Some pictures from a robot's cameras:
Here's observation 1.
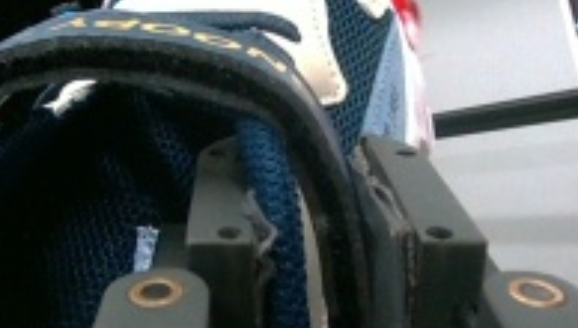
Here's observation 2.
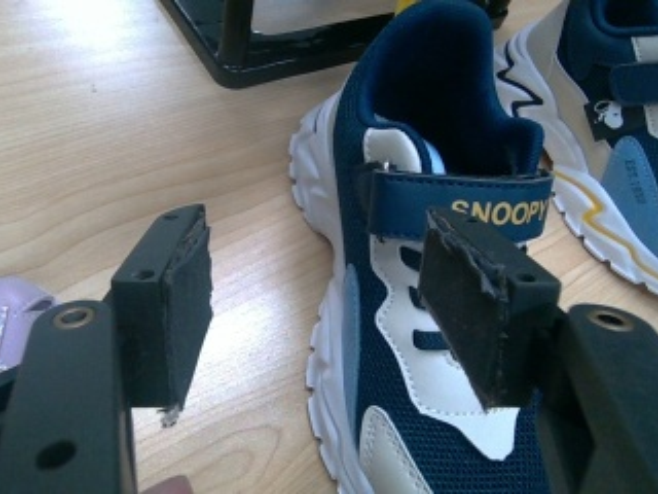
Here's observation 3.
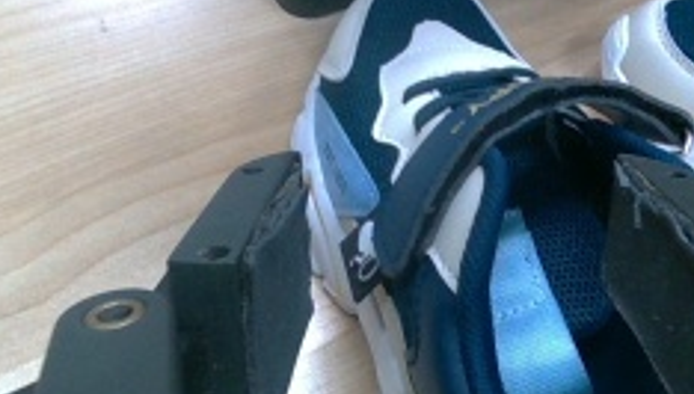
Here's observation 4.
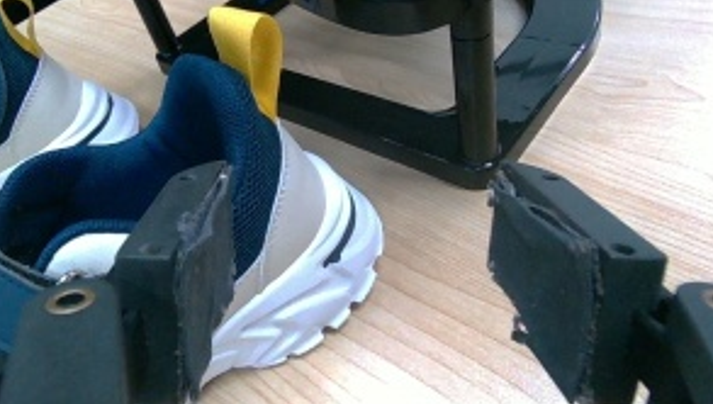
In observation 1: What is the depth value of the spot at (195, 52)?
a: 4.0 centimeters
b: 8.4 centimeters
b: 8.4 centimeters
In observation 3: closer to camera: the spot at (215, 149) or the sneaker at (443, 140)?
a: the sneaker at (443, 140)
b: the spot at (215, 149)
a: the sneaker at (443, 140)
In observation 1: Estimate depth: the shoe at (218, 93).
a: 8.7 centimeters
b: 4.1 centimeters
a: 8.7 centimeters
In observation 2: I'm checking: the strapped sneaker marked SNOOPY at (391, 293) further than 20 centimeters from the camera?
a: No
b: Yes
a: No
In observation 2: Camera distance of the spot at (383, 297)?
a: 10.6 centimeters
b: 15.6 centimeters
b: 15.6 centimeters
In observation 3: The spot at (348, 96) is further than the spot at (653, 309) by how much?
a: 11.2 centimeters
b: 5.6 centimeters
a: 11.2 centimeters
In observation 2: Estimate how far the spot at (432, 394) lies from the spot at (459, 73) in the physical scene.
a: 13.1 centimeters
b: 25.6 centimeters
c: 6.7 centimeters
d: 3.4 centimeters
a: 13.1 centimeters
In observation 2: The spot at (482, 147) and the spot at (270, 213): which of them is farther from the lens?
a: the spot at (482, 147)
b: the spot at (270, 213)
b: the spot at (270, 213)
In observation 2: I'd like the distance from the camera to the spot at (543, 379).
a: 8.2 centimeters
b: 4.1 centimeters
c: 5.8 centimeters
a: 8.2 centimeters
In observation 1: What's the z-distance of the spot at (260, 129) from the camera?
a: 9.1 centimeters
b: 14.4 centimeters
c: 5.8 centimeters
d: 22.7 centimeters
a: 9.1 centimeters
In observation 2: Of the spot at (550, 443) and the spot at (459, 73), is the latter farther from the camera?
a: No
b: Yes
b: Yes
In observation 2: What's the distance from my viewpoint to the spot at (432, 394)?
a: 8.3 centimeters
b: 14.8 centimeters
b: 14.8 centimeters
